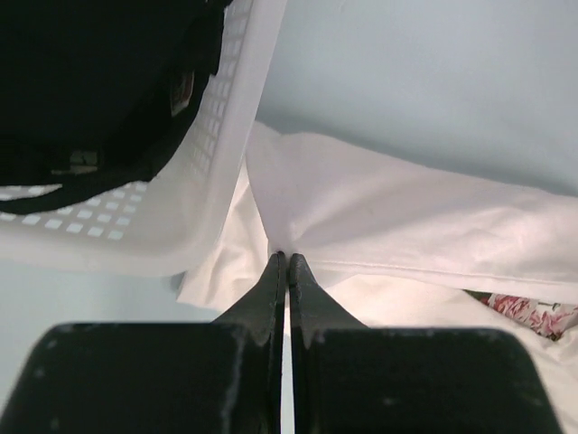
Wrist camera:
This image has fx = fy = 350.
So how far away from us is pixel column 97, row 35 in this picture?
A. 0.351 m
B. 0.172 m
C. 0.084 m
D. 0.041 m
B.
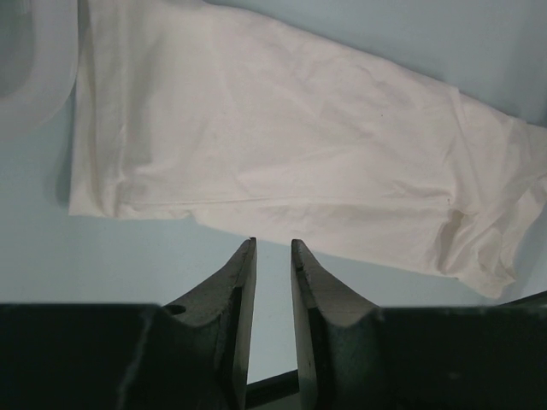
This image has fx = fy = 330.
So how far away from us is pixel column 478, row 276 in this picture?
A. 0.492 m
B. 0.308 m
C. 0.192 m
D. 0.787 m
A.
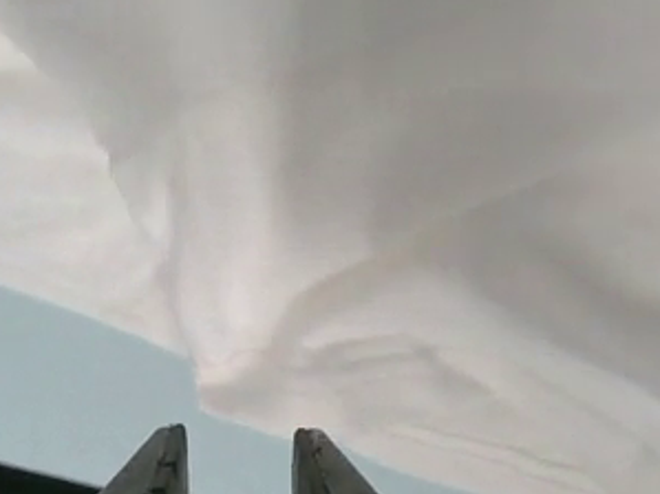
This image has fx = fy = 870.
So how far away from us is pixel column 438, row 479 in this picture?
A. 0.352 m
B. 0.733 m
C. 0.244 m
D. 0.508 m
C.
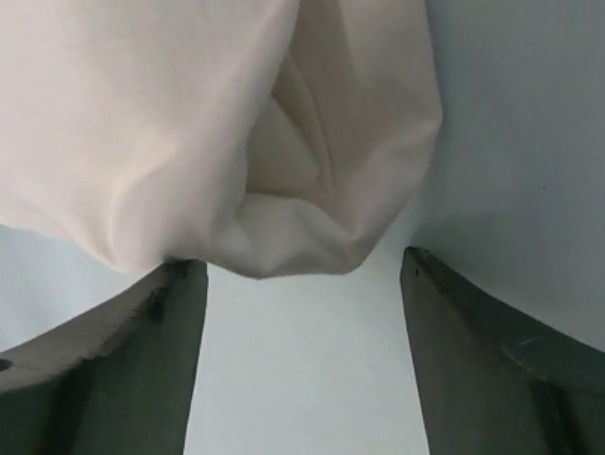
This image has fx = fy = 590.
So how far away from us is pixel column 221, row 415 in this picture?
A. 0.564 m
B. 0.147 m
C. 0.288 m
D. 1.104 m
C.
